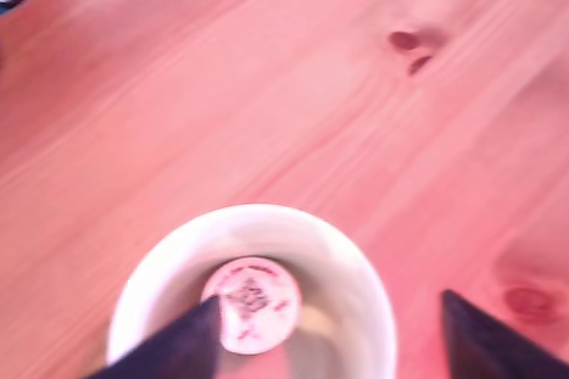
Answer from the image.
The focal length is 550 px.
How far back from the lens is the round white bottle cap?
around 19.7cm

